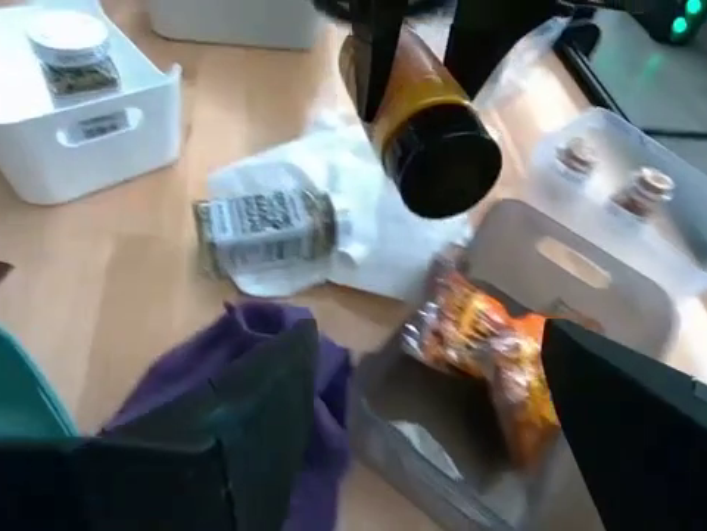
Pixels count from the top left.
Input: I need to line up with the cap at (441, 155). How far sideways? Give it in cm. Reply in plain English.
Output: 1.3 cm right.
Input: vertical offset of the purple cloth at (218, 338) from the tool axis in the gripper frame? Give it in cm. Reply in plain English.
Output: You'd move 7.1 cm down.
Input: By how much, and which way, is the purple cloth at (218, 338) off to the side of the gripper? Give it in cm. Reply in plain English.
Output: Probably 9.9 cm left.
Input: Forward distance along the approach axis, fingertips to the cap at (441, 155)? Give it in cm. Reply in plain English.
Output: Roughly 10.3 cm ahead of the tips.
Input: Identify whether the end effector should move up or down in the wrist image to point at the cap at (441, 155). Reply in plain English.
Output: Up, in the image.
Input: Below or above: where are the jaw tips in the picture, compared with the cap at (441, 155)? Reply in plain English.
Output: The jaw tips appear below the cap at (441, 155) in the picture.
